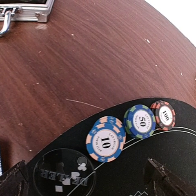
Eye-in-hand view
Prompt: Lateral offset direction of the open metal case near (1, 12) relative to the TCP: left or right?
Response: left

Prompt: tcp to the open metal case near (1, 12) along the approach axis, how far
Response: 0.123 m

